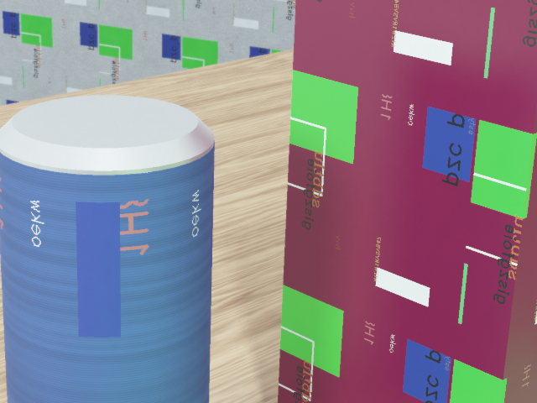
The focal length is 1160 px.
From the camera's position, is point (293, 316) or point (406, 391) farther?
point (293, 316)

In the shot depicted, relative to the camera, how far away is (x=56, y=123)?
0.914 feet

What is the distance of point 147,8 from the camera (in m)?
2.974

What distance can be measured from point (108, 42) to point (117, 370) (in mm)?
2841

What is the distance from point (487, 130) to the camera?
30.2 cm

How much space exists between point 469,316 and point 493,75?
6.8 centimetres

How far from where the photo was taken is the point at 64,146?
26.3cm

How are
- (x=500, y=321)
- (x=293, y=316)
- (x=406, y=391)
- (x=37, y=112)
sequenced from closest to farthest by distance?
(x=37, y=112) → (x=500, y=321) → (x=406, y=391) → (x=293, y=316)

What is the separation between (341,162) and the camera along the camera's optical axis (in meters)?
0.340

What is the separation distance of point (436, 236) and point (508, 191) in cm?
2.9

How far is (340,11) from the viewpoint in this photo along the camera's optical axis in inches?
12.90

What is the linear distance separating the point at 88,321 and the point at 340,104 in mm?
105

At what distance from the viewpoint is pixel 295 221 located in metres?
0.360

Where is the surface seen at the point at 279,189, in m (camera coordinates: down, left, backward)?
(-0.007, -0.006, -0.636)

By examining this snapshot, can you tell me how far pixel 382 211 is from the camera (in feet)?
1.095

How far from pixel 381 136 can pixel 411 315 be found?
0.052 m

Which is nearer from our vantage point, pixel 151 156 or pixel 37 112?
pixel 151 156

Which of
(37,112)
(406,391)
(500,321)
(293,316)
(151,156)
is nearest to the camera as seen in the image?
(151,156)

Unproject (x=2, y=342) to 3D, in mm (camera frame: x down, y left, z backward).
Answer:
(56, 105, -457)

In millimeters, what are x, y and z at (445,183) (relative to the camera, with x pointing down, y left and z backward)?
(-5, -48, -316)

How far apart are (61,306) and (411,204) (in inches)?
4.17

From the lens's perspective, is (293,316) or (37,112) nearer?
(37,112)

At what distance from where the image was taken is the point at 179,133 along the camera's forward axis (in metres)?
0.275
